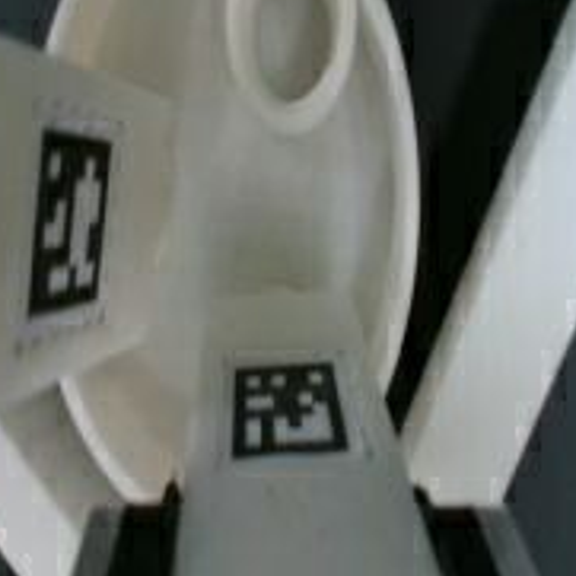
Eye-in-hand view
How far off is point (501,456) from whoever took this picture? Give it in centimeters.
Roughly 12cm.
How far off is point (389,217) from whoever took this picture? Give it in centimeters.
Roughly 15cm.
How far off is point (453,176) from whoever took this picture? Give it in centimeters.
Roughly 15cm.
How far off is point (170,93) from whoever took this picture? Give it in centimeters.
Roughly 16cm.
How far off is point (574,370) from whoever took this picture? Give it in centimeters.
Roughly 15cm.
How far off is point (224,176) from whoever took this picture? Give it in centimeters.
Roughly 16cm.
